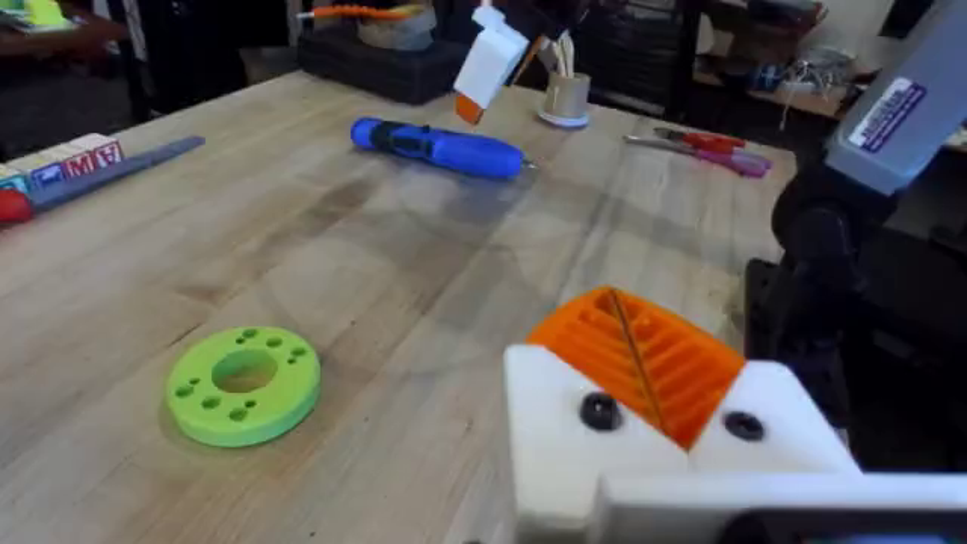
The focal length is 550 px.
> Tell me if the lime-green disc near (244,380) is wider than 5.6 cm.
yes
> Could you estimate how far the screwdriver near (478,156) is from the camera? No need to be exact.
Depth: 62 cm.
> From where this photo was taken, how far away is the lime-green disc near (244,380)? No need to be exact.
The lime-green disc near (244,380) sits about 36 cm away.
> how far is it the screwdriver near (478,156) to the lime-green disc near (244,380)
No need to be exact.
About 36 cm, straight-line.
